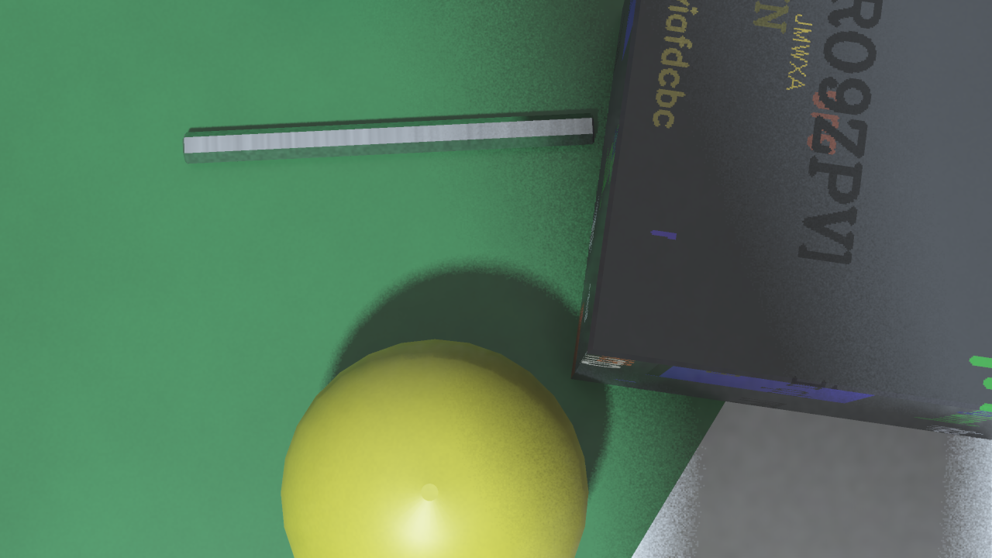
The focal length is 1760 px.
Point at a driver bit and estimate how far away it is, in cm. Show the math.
Location: (388, 138)
Endpoints: (183, 148), (594, 128)
Span in the image = √((594 − 183)² + (148 − 128)²) = 411 px
True span ≈ 8.4 cm
Distance = focal length × true span / span in the image = 1760 × 8.4 / 411 = 36.0 cm
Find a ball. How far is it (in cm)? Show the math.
Location: (435, 461)
Endpoints: (289, 448), (580, 448)
Span in the image = 580 − 289 = 291 px
True span ≈ 5.3 cm
Distance = focal length × true span / span in the image = 1760 × 5.3 / 291 = 32.1 cm
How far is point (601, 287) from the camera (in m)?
0.29
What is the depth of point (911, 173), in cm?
29.6
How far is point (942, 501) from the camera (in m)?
0.35
